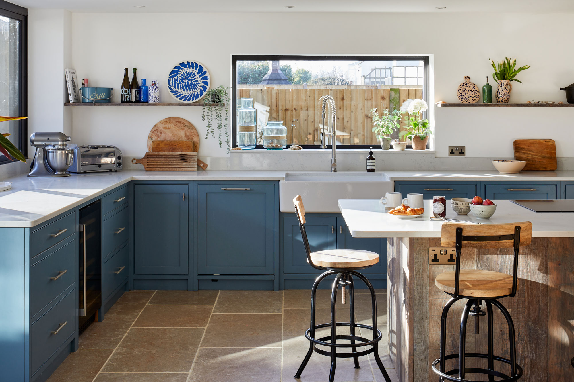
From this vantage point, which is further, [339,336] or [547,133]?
[547,133]

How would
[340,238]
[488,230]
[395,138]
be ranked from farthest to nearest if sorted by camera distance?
1. [395,138]
2. [340,238]
3. [488,230]

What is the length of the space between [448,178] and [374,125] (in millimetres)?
1026

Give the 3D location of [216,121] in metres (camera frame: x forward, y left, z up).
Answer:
(4.65, 0.61, 0.61)

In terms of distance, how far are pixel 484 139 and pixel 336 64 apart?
146 centimetres

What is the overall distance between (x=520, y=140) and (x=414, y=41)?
4.14 feet

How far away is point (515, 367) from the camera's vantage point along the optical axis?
2.15m

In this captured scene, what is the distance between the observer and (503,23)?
455 centimetres

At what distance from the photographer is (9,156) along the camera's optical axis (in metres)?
2.89

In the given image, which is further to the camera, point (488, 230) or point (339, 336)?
point (339, 336)

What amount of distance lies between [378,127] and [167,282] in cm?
224

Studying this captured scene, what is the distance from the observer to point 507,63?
14.9ft

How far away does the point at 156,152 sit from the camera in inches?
181

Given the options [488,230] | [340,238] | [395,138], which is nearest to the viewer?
[488,230]

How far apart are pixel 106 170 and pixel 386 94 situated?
99.0 inches

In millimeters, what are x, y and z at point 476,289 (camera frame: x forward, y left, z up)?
(2072, -735, -382)

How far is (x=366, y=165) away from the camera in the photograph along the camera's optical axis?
15.4 feet

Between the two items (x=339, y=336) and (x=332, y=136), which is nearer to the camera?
(x=339, y=336)

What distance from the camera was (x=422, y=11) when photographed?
14.6ft

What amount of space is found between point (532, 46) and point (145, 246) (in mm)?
3630

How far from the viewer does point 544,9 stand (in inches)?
174

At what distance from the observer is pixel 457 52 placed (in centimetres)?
459

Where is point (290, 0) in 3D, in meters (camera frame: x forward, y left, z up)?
(4.07, -0.03, 1.45)
